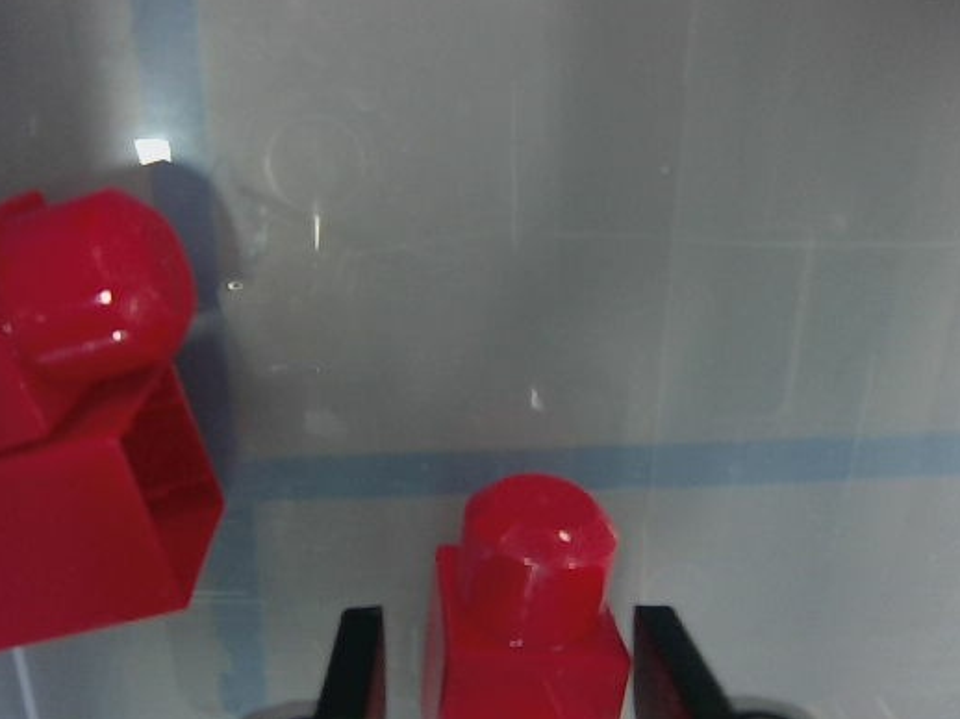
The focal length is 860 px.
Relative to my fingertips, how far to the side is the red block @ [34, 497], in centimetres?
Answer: 7.1 centimetres to the left, approximately.
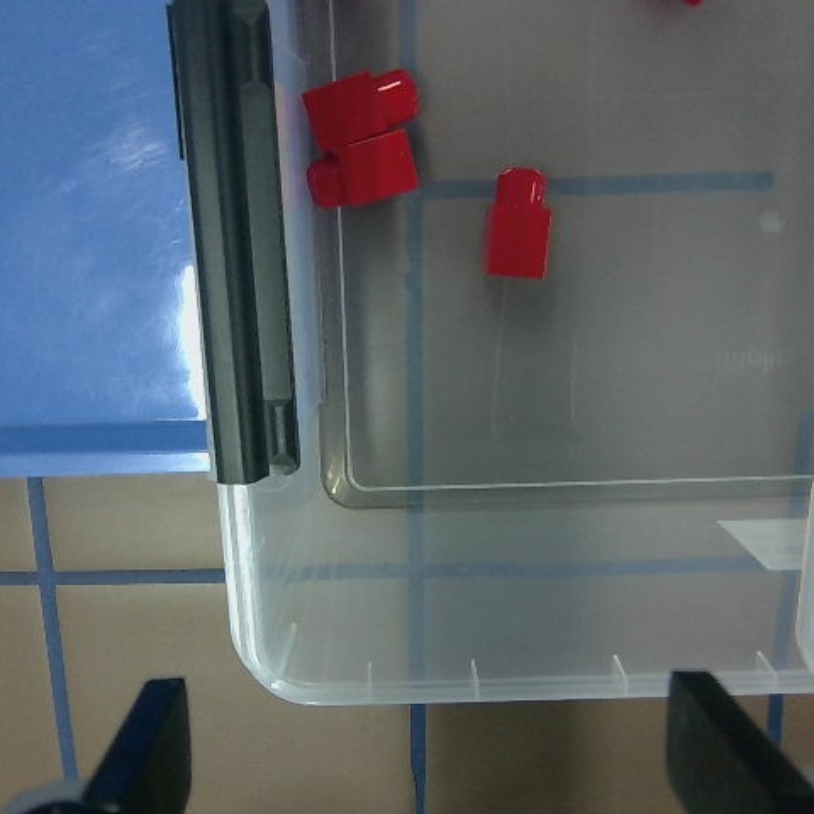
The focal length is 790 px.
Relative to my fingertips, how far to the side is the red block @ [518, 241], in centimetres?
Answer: 6.8 centimetres to the right, approximately.
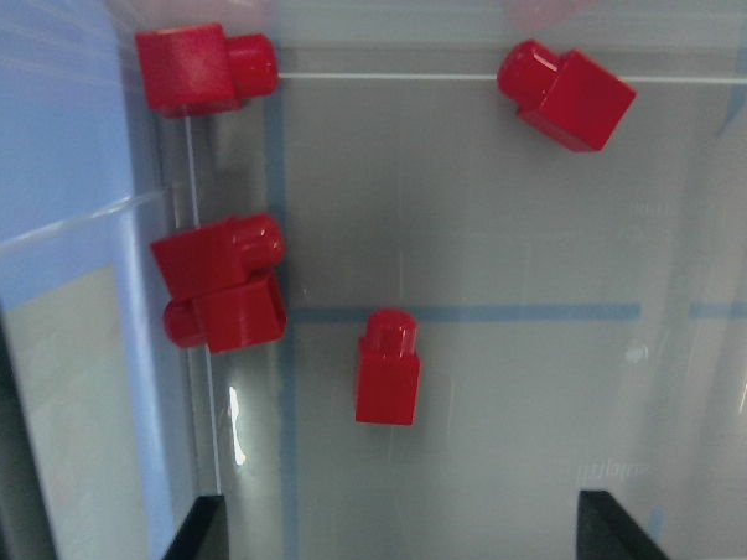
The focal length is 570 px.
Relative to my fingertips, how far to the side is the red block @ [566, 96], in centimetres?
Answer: 8.4 centimetres to the right, approximately.
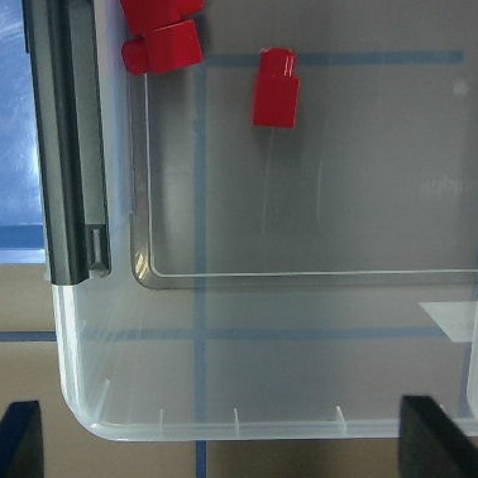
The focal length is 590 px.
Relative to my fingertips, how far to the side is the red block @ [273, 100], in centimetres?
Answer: 6.0 centimetres to the right, approximately.
